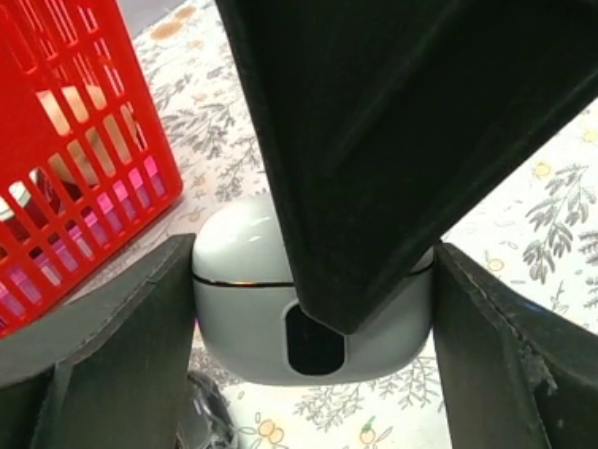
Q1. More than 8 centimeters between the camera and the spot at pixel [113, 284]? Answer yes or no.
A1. Yes

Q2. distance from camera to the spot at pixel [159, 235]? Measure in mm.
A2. 496

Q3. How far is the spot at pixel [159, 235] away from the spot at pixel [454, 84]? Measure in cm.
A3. 42.7

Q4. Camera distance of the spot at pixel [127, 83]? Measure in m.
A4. 0.425

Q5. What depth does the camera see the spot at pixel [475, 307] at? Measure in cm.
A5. 10.3

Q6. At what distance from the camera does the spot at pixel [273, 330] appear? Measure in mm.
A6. 132

